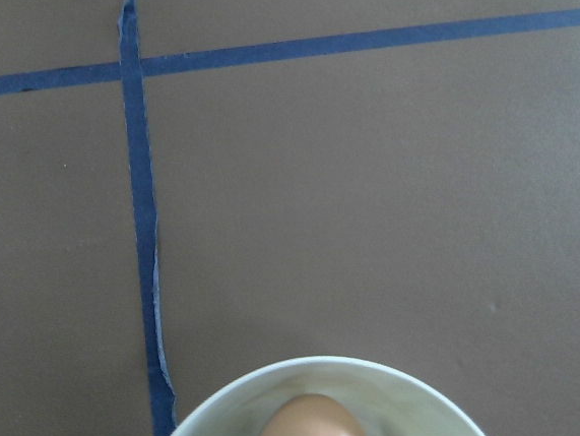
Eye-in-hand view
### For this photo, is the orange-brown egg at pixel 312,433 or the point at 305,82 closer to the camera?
It's the orange-brown egg at pixel 312,433.

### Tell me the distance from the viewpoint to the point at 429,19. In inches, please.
I'd estimate 9.6 in.

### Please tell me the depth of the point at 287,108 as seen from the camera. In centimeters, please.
That's 22.4 cm.

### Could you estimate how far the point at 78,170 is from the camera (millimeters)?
It's about 208 mm away.

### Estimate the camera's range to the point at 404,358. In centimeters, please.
Close to 19.6 cm.

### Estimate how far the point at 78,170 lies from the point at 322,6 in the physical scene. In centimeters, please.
The distance is about 14.3 cm.

